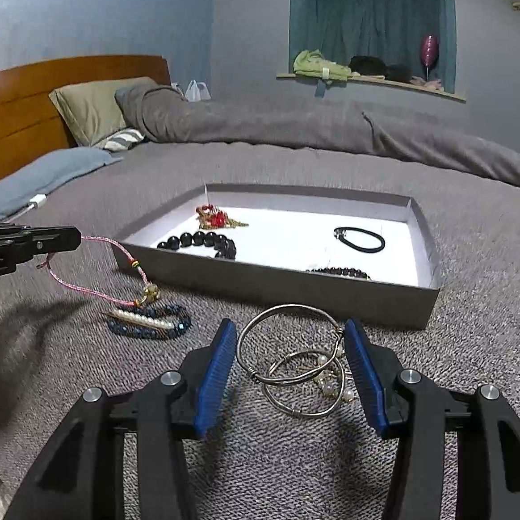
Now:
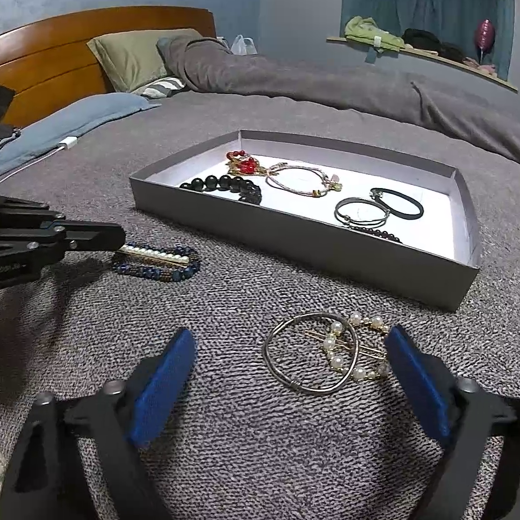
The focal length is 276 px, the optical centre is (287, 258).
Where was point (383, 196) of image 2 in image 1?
[346, 234]
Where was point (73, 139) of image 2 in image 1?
[43, 197]
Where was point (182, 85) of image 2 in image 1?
[142, 137]
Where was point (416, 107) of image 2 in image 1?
[368, 137]
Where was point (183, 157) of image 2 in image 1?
[155, 215]
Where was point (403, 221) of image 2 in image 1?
[367, 255]
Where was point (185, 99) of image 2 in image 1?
[146, 151]
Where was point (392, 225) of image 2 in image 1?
[357, 261]
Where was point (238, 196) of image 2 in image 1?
[214, 251]
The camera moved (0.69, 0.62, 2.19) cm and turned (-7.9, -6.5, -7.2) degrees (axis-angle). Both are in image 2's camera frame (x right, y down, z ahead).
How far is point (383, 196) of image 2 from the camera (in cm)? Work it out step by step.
Same point in image 1: (346, 234)
Lens distortion: too large to triangulate
Depth by eye ≈ 26.1 cm
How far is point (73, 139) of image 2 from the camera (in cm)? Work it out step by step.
Same point in image 1: (43, 197)
Lens distortion: too large to triangulate
Depth by eye ≈ 51.0 cm
